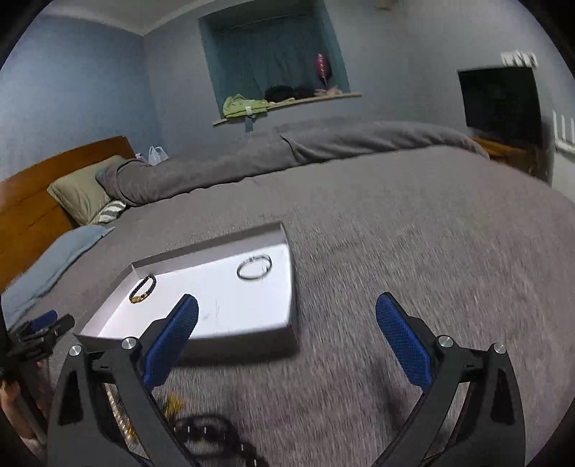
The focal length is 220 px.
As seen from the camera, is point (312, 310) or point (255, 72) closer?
point (312, 310)

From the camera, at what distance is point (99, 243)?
641 mm

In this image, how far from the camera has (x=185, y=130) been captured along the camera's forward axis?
215.4 centimetres

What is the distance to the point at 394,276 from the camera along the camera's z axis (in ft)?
0.652

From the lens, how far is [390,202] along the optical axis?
0.353 metres

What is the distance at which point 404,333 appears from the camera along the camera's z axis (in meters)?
0.076

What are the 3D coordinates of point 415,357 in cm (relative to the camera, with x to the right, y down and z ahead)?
(5.0, 4.7, 6.4)

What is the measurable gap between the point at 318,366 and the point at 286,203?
1.243ft

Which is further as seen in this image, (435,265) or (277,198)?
(277,198)

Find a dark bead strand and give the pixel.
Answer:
(211, 433)

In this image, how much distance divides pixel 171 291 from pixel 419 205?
0.410 m

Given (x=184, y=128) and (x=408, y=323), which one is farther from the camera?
(x=184, y=128)

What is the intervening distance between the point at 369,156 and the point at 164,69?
2623 mm

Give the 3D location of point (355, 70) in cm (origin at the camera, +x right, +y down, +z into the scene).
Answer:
(75.7, -176.8, 179.5)

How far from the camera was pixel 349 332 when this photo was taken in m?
0.156

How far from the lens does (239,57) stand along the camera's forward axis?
7.178 feet

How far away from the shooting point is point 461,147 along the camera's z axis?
1.991ft

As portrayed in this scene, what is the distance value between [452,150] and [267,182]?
675mm
